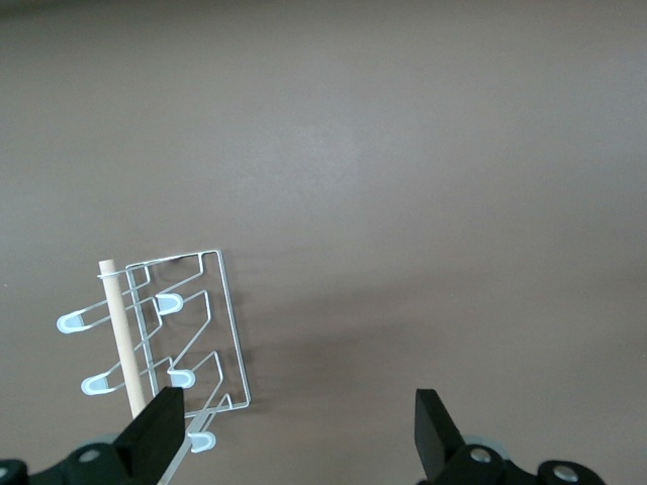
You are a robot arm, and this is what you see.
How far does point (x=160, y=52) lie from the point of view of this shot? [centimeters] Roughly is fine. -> It's roughly 51cm from the lens.
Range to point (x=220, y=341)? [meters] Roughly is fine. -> Somewhere near 0.54m.
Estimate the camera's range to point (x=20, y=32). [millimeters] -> It's 507mm away.
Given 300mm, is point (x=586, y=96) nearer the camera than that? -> No
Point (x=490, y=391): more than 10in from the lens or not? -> Yes
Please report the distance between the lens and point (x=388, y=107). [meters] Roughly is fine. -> The camera is 0.51m from point (x=388, y=107).
